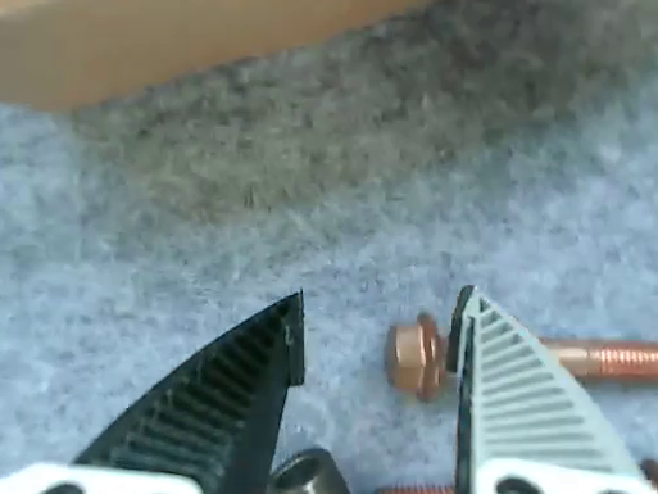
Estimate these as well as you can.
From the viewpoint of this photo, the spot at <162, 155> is 13cm away.
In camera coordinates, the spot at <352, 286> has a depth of 14cm.
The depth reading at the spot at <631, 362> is 13cm.
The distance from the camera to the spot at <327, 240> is 14cm.
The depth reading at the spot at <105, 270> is 14cm.
